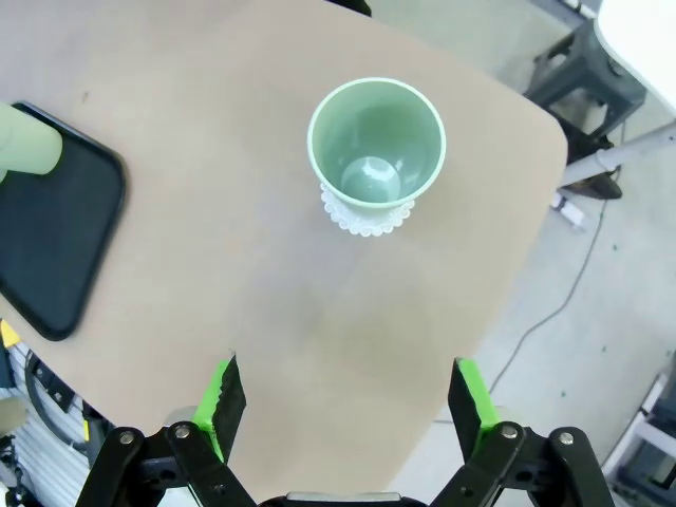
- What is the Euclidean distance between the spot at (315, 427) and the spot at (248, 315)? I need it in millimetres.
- 143 millimetres.
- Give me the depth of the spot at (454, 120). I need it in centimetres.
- 38.4 centimetres.
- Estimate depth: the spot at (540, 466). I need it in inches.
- 3.3 inches.
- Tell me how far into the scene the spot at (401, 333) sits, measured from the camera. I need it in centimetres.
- 39.1 centimetres.
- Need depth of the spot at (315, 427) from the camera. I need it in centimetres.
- 39.8 centimetres.
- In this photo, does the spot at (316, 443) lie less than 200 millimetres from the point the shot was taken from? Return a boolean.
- False
